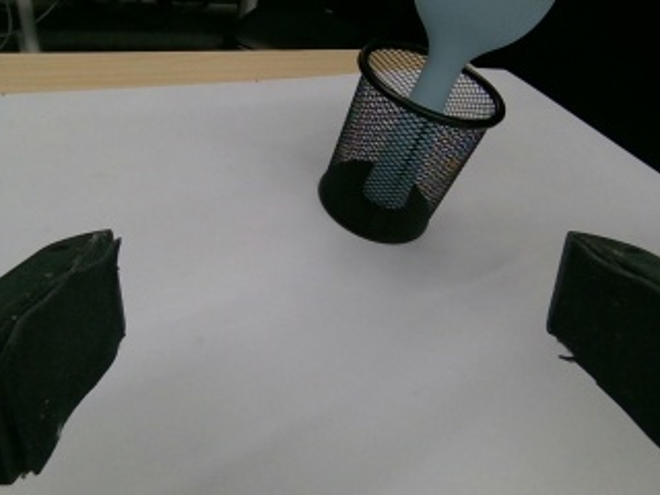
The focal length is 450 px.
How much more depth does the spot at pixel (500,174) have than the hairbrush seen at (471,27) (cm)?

18.0 cm

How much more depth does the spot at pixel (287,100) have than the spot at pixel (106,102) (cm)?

7.6 cm

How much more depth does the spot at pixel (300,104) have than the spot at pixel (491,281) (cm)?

9.0 cm

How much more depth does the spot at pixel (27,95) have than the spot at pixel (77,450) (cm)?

13.5 cm

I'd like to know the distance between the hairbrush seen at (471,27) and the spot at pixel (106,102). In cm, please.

25.6 cm

